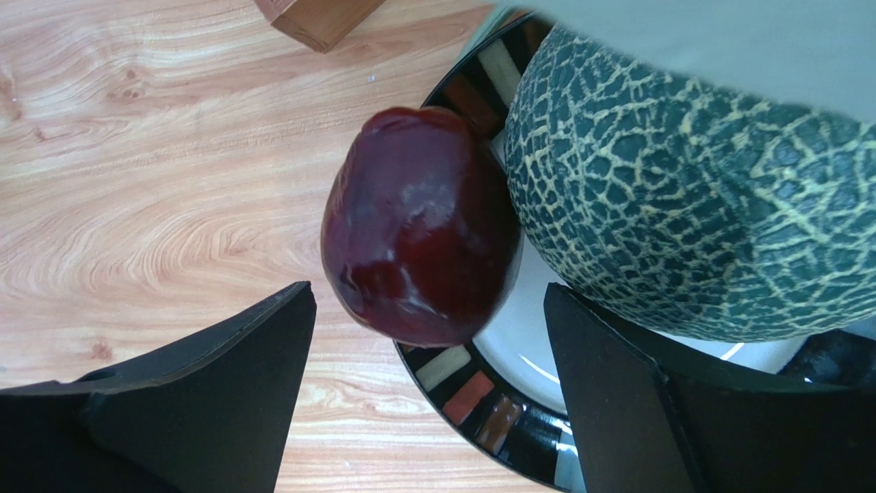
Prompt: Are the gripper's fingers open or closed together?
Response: Open

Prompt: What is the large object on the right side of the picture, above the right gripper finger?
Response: A green, melon-like object with pale netting

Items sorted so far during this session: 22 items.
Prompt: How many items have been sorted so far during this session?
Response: A total of 22 items have been sorted so far.

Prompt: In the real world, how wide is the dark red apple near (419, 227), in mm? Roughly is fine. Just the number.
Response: 60

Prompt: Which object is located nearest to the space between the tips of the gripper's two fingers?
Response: A glossy, dark red fruit

